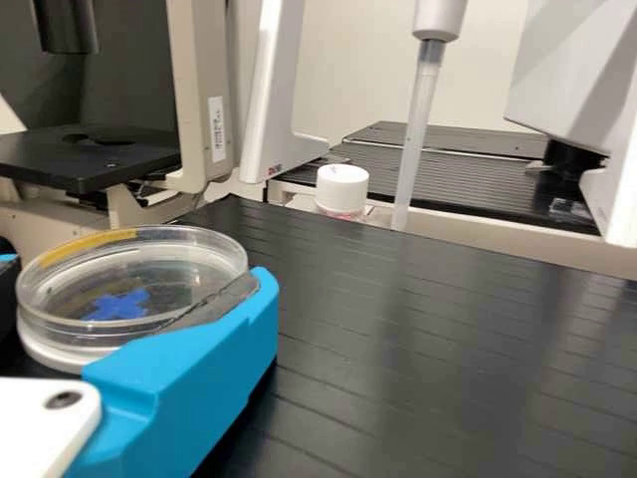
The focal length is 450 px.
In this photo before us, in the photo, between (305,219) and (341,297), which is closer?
(341,297)

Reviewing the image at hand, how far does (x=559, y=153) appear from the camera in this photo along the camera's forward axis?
1.722ft

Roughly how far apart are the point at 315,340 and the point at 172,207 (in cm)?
33.1

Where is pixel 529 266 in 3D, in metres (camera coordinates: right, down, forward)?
(0.127, 0.017, 0.272)

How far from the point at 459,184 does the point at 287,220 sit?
22.4 centimetres

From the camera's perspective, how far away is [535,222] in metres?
0.370

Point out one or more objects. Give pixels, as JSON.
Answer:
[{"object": "round petri dish", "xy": [190, 261]}]

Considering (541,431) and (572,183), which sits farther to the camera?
(572,183)

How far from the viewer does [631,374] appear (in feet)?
0.581

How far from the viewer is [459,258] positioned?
278 millimetres

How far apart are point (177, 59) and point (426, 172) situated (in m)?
0.299

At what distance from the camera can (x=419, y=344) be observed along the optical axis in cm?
19.1

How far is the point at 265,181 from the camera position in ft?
1.504

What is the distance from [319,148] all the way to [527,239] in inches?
10.04

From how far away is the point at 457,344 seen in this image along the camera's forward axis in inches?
7.57

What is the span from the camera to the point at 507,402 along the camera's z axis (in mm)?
159

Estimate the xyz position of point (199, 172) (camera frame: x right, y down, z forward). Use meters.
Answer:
(-0.105, -0.058, 0.398)

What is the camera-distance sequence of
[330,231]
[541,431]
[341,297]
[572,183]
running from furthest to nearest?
[572,183]
[330,231]
[341,297]
[541,431]
